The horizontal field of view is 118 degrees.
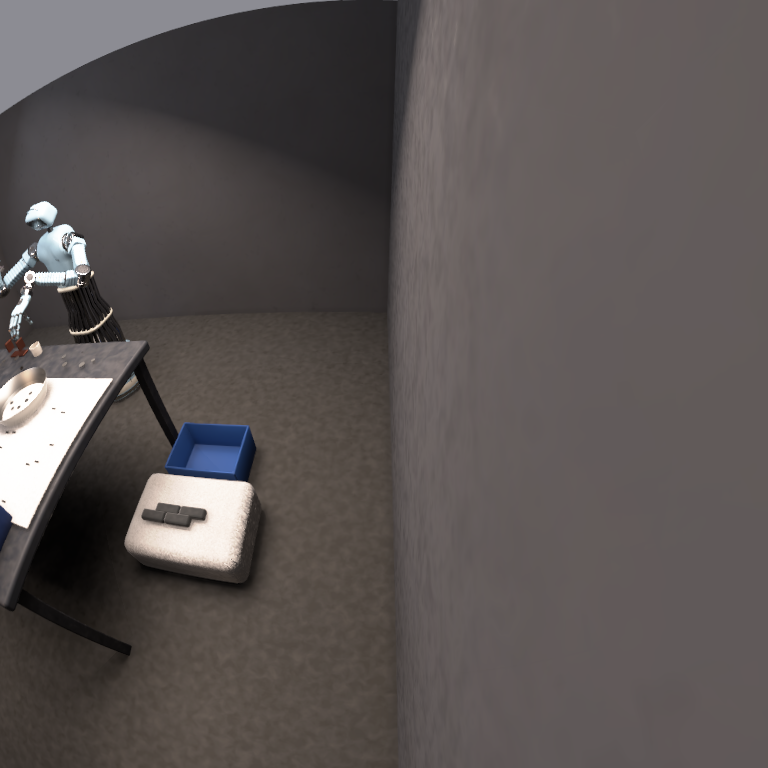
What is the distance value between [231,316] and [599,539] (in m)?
3.142

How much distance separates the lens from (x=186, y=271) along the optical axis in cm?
263.1

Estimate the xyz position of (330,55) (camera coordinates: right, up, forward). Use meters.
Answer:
(-0.332, 2.041, 1.657)

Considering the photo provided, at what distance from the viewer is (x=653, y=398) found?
0.298 feet

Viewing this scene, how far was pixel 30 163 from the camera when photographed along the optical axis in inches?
68.63

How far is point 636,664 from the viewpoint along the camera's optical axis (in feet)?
0.243

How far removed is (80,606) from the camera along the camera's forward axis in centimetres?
107.4

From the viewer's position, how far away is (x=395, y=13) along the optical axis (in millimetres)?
1464

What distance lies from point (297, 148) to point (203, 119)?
72.4 cm

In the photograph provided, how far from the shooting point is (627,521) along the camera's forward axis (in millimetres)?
98

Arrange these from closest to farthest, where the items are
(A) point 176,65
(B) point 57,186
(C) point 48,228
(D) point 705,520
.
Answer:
1. (D) point 705,520
2. (C) point 48,228
3. (A) point 176,65
4. (B) point 57,186

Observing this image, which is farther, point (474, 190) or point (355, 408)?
point (355, 408)

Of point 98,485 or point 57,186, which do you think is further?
point 57,186

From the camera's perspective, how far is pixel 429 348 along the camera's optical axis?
57.5 cm

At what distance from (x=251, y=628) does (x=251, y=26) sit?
3.244 m

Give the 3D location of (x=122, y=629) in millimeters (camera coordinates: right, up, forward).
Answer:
(-1110, -1042, 1055)

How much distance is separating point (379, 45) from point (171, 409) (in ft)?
8.628

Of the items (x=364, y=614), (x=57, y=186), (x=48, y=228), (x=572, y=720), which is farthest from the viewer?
(x=57, y=186)

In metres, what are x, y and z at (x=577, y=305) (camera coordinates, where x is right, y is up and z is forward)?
(0.080, 0.032, 0.137)

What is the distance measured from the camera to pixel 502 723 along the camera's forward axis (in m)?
0.160

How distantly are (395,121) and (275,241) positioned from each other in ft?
4.092

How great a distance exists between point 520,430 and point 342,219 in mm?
2551

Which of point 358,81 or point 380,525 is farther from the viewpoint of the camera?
point 358,81
